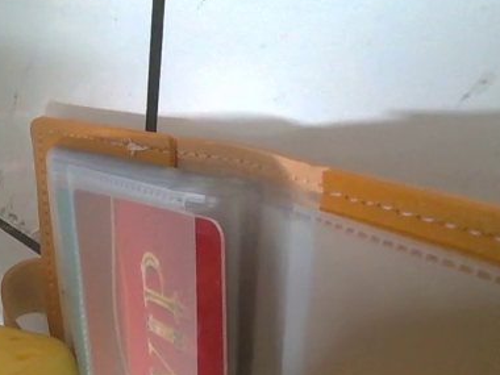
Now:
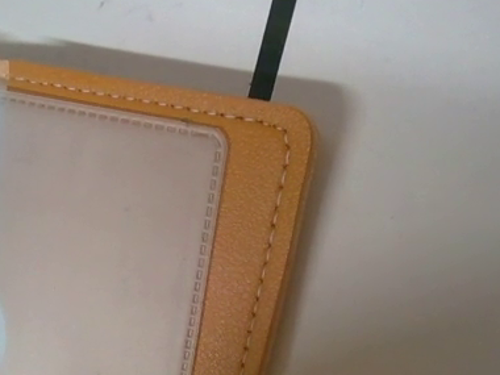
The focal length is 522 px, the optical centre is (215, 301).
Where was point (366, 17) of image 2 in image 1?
out of view
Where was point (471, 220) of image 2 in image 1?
out of view
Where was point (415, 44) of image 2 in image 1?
out of view
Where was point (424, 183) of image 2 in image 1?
out of view
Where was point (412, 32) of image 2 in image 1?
out of view
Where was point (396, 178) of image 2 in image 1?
out of view
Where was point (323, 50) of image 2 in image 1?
out of view
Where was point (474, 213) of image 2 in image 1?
out of view
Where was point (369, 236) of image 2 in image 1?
out of view
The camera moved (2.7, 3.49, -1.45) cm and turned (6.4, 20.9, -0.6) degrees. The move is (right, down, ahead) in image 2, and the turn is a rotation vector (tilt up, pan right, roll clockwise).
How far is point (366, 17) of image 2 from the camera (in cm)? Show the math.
Same point in image 1: out of view, so can't triangulate
Estimated depth ~ 7.5 cm
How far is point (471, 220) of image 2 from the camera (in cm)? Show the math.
Same point in image 1: out of view, so can't triangulate
Estimated depth ~ 7.3 cm
